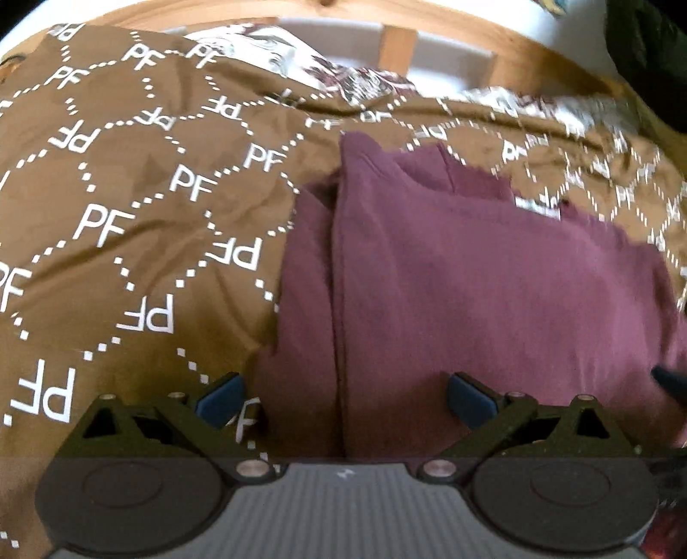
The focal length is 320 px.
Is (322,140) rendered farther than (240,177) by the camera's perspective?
Yes

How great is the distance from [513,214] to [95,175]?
322mm

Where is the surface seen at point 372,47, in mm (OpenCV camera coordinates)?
(34, -348, 341)

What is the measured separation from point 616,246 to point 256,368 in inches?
14.82

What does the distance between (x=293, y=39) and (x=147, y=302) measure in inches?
14.28

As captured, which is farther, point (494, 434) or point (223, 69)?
point (223, 69)

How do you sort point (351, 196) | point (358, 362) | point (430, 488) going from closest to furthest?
point (430, 488), point (358, 362), point (351, 196)

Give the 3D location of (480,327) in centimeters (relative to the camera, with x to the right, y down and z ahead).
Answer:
(8.5, 1.9, 19.1)

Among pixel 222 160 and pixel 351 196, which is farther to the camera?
pixel 222 160

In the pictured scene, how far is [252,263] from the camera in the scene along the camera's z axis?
190 millimetres

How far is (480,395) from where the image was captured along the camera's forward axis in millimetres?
110

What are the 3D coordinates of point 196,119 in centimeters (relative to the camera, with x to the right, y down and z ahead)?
(-12.8, -15.1, 21.7)

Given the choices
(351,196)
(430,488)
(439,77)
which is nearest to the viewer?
(430,488)

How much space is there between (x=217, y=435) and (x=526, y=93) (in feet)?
2.025

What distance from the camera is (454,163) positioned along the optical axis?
0.255 m

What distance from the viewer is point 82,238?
0.133 meters

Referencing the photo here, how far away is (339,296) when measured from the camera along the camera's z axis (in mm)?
176

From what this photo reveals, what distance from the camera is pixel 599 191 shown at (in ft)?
0.955

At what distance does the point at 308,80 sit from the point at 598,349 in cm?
39.8

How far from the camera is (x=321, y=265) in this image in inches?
7.57

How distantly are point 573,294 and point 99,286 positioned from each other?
33.7cm

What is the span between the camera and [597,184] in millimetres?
293

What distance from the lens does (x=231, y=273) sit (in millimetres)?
182
